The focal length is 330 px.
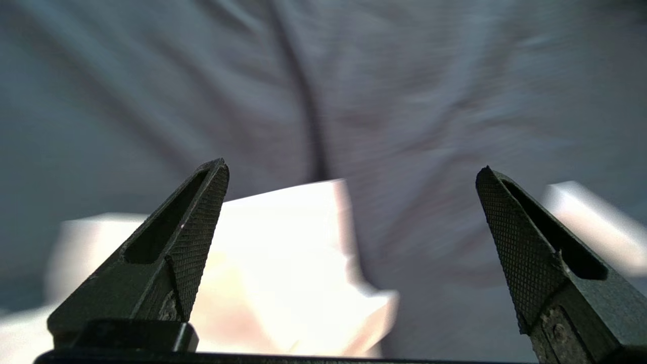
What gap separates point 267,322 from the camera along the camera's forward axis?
0.253 m

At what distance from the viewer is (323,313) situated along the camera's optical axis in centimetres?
27.1

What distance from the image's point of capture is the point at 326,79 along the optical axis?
1.040ft

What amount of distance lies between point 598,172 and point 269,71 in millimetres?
455

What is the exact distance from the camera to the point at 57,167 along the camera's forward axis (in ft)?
0.762

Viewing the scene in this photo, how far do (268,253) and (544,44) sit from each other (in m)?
0.459

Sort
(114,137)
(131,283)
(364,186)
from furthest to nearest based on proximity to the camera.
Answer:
1. (364,186)
2. (114,137)
3. (131,283)

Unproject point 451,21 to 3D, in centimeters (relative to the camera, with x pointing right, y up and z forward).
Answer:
(15.5, 19.4, 39.6)

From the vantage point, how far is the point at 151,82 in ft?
0.852

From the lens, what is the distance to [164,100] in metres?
0.260

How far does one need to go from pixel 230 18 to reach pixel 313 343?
28.5 cm

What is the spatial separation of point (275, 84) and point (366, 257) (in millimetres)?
173

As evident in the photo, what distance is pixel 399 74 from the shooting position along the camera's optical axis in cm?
35.4

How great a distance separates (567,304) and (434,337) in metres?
0.273

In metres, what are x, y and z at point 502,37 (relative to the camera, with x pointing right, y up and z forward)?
(0.232, 0.187, 0.422)

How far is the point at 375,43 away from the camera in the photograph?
0.350 meters

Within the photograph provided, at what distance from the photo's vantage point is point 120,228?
0.237 meters

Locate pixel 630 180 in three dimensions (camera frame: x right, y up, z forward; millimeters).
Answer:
(434, 1, 460)

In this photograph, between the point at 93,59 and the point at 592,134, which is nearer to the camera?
the point at 93,59

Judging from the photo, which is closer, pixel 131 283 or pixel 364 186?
pixel 131 283

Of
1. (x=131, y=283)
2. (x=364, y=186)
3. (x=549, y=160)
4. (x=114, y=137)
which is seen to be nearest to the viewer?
(x=131, y=283)

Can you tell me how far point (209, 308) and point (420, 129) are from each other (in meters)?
0.263

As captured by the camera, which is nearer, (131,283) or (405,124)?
(131,283)
